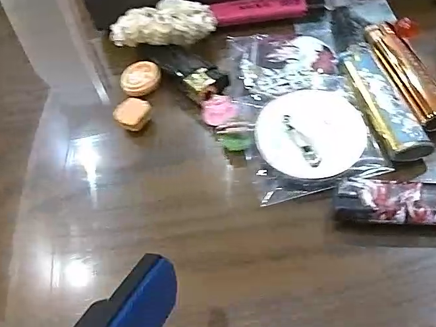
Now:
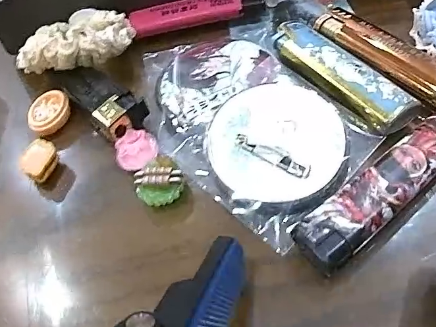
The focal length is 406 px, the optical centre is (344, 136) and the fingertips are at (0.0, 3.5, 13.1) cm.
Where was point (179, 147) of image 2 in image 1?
[255, 110]
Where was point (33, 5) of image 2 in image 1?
out of view
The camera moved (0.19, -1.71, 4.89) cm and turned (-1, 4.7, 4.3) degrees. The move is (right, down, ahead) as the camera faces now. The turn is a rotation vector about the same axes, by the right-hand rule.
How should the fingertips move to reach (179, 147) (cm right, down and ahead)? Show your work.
Match in image 1: (255, 110)
Lens distortion: too large to triangulate
Estimated depth ≈ 15.1 cm
Right of the camera ≈ -6.5 cm
Down from the camera ≈ 0.4 cm
From the fingertips = (right, down, depth) - fingertips = (-6.5, 0.4, 15.1) - (0.0, 3.5, 13.1) = (-6.5, -3.1, 2.0) cm
Between the fingers? no
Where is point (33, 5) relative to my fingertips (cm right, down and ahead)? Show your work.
Match in image 1: out of view, so can't triangulate
Estimated depth ≈ 17.2 cm
Right of the camera ≈ -17.7 cm
Down from the camera ≈ -7.5 cm
From the fingertips = (right, down, depth) - fingertips = (-17.7, -7.5, 17.2) - (0.0, 3.5, 13.1) = (-17.7, -11.0, 4.1) cm
Between the fingers? no
